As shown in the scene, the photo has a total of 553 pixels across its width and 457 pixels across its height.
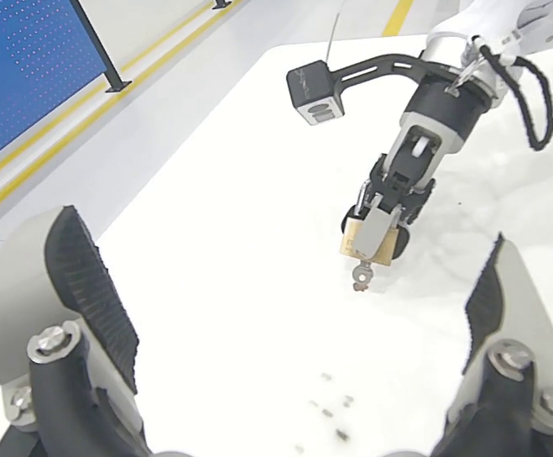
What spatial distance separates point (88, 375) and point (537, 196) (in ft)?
1.461

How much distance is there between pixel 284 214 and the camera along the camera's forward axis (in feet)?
1.557

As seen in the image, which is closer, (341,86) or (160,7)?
(341,86)

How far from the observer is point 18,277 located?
86 millimetres

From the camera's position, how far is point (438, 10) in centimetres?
245.6

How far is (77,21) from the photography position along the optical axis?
2.326m

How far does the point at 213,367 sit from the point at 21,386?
284 millimetres

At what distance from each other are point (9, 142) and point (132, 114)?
0.631 m

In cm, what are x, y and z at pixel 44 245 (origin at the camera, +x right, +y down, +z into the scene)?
(-5.2, 0.4, 9.2)

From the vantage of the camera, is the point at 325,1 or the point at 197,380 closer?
the point at 197,380

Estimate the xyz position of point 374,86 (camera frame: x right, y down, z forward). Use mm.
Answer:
(156, -226, 629)

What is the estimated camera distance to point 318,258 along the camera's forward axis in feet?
1.353

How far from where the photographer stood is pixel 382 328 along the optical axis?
1.106 ft

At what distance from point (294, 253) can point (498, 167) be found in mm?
250

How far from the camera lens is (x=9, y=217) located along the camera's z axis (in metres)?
1.846

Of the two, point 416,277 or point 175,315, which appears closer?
point 416,277

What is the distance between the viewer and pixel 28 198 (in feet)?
6.298

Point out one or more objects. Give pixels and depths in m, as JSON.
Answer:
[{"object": "key", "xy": [363, 277], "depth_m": 0.380}]
